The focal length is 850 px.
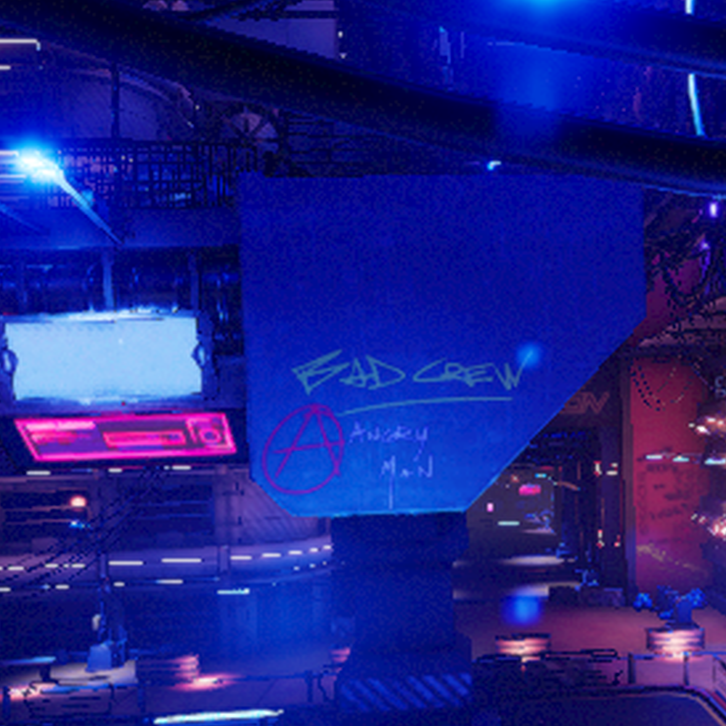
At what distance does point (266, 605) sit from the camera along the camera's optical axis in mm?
37254

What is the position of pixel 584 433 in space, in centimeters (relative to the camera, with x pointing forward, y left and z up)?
(4698, -1281, -405)

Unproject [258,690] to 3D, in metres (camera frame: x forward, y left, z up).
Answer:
(30.59, 3.58, -11.85)

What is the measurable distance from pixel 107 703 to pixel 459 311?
880 inches

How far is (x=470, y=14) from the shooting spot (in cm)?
238

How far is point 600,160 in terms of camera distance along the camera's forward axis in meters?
2.13

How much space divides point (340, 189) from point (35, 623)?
2907cm

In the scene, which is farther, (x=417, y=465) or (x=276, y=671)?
(x=276, y=671)

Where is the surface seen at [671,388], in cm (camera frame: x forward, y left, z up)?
(4095, -1572, -125)

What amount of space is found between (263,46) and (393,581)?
1715 cm

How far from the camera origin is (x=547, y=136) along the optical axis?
7.02 feet

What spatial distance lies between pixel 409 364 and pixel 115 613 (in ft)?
86.1

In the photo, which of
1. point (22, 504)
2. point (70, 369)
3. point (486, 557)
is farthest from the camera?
point (486, 557)

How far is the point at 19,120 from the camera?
42.8m

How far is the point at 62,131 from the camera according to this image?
138 ft

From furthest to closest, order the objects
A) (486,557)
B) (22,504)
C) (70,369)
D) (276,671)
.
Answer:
(486,557)
(22,504)
(276,671)
(70,369)

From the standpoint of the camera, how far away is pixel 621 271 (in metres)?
15.4

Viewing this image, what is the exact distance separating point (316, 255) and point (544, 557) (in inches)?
1911

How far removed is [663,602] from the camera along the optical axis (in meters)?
38.4

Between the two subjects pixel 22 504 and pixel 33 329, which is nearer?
pixel 33 329

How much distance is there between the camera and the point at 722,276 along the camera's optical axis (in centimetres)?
1794

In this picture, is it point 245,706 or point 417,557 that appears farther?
point 245,706

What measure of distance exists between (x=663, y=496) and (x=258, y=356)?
30.5 m
